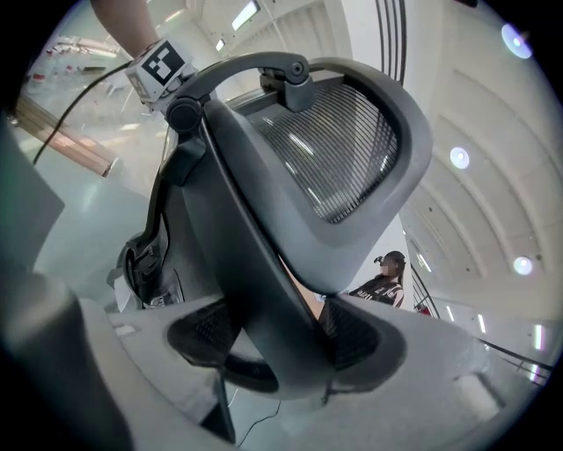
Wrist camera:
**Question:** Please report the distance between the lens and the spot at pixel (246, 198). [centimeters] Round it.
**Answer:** 19 cm

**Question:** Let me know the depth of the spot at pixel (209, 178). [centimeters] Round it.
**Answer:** 21 cm

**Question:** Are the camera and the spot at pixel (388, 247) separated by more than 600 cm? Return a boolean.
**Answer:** false

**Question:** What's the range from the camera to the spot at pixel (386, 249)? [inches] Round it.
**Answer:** 116 in

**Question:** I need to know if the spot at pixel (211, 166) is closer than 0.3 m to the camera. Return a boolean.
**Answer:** true

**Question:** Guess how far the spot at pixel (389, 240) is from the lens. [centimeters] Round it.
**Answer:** 301 cm

